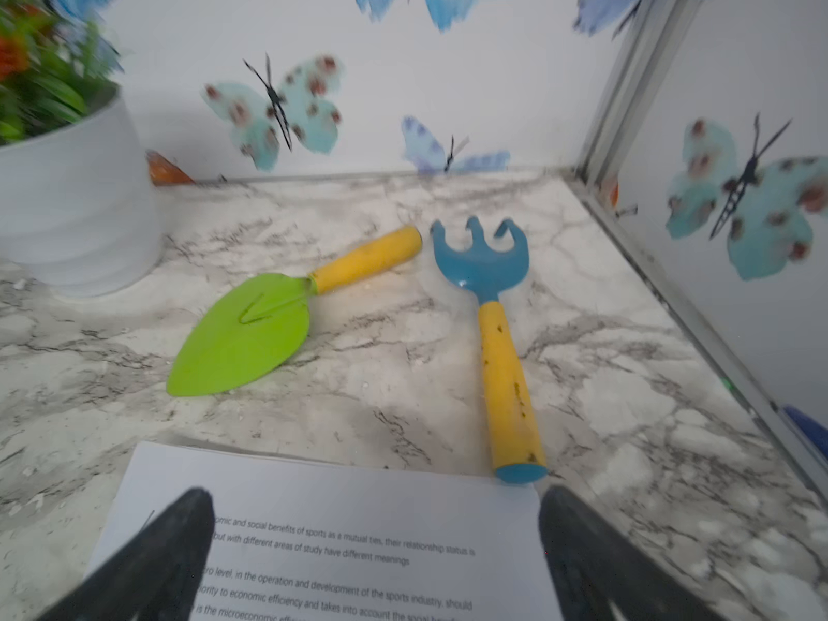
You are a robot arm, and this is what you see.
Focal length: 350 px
Input: Which way and how far, horizontally and vertically, to line the fingers up with the purple-highlighted document located at (324, 537)?
Options: 2 cm right; 8 cm up | 2 cm left; 8 cm up | 2 cm left; 8 cm down | 2 cm right; 8 cm down
Output: 2 cm left; 8 cm down
Input: Camera distance of the purple-highlighted document located at (324, 537)?
Options: 17 cm | 59 cm | 25 cm | 39 cm
Output: 17 cm
Input: Distance between end-effector fingertips and the green trowel located at (244, 333)?
Options: 15 cm | 6 cm | 9 cm
Output: 15 cm
Input: left or right of the gripper, the blue hand rake located at (497, 333)?
Options: left | right
Output: right
Input: Depth reading at the blue hand rake located at (497, 333)?
Options: 21 cm | 30 cm | 42 cm | 58 cm
Output: 21 cm
